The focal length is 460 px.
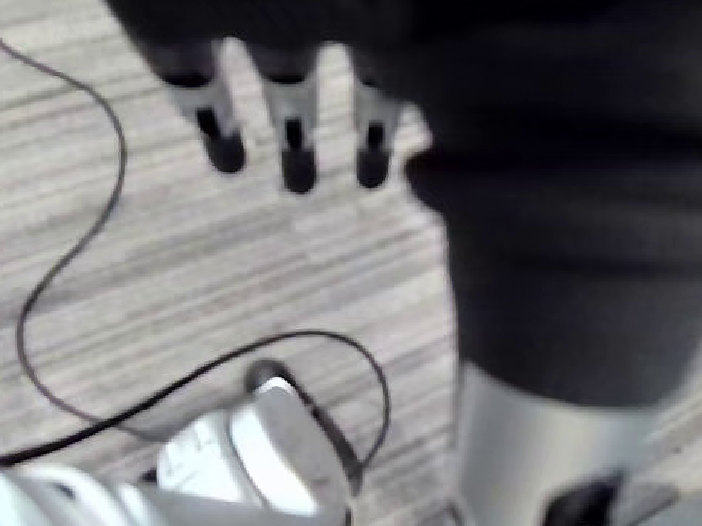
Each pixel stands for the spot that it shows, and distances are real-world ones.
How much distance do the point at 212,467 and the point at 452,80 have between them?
22.5 cm

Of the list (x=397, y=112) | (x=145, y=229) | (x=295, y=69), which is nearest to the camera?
(x=295, y=69)

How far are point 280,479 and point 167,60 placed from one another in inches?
7.83

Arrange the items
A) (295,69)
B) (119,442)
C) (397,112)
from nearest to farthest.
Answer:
(295,69) < (397,112) < (119,442)

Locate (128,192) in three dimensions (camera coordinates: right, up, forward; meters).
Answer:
(-0.274, 0.087, 0.579)

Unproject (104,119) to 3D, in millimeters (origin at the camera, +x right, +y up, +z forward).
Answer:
(-309, 180, 592)

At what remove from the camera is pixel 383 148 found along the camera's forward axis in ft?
0.587

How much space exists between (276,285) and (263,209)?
0.103m

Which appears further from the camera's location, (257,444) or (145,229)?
(145,229)

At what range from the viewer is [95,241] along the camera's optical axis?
0.558 meters

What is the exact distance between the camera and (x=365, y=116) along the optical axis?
0.531 feet

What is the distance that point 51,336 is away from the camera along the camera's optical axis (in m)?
0.524

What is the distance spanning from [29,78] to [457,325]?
0.702 meters

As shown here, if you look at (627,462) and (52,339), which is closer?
(627,462)

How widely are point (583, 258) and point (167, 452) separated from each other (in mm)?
246

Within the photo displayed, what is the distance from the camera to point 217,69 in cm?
12.2

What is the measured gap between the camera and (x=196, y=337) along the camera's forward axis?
0.554m

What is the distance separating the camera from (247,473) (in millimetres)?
231

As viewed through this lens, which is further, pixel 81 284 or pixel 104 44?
pixel 104 44

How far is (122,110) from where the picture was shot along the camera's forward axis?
0.600m

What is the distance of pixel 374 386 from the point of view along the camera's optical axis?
57.6cm

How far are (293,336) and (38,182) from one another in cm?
35.4

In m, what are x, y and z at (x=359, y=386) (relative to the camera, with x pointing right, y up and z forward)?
(0.011, -0.154, 0.573)
